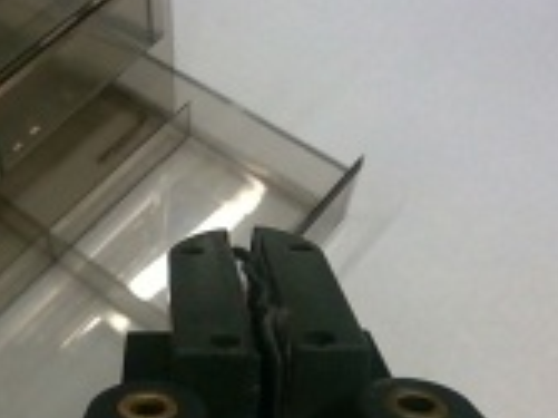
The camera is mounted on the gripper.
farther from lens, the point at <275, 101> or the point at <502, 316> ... The point at <275, 101>
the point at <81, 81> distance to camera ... 0.23 metres
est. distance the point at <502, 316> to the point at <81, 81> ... 0.15 metres
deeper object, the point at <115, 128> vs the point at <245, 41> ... The point at <245, 41>
